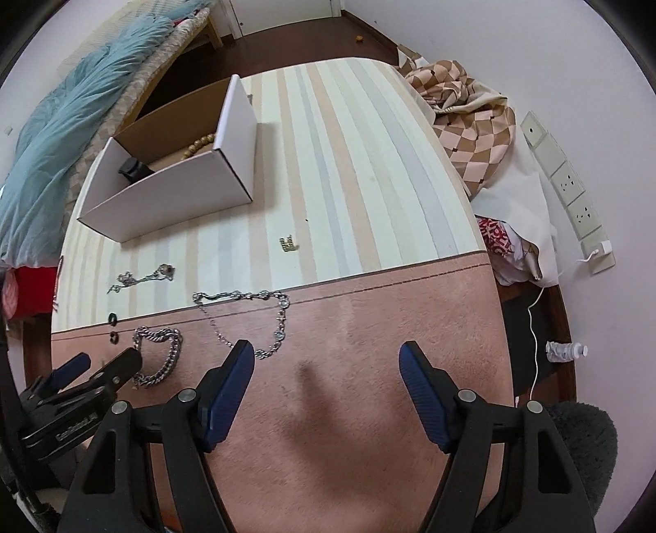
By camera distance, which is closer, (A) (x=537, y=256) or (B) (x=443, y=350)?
(B) (x=443, y=350)

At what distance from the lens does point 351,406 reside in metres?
0.16

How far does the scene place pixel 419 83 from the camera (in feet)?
1.59

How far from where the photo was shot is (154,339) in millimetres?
181

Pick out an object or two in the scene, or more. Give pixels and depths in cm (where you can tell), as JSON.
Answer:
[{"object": "cardboard box", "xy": [172, 193], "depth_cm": 16.9}, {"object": "wooden bead bracelet", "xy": [199, 146]}, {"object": "small gold earring", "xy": [289, 244], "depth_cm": 19.3}, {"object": "fine chain bracelet", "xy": [250, 321]}, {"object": "black band", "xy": [133, 169]}]

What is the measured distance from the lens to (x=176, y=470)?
0.04 metres

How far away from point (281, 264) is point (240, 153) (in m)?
0.10

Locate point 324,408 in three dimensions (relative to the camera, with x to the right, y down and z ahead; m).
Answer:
(-0.001, 0.089, 0.157)

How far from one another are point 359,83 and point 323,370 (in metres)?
0.33

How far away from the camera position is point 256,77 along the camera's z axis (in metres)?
0.28

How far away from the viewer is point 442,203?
19.0 centimetres

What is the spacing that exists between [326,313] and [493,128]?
636 millimetres

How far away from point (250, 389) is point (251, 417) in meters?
0.02

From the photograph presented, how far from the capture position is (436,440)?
0.06 meters

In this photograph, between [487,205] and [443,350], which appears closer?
[443,350]

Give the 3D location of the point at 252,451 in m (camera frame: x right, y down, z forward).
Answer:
(-0.055, 0.129, 0.151)

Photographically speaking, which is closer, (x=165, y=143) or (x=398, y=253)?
(x=398, y=253)

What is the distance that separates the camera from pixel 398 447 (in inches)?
5.63
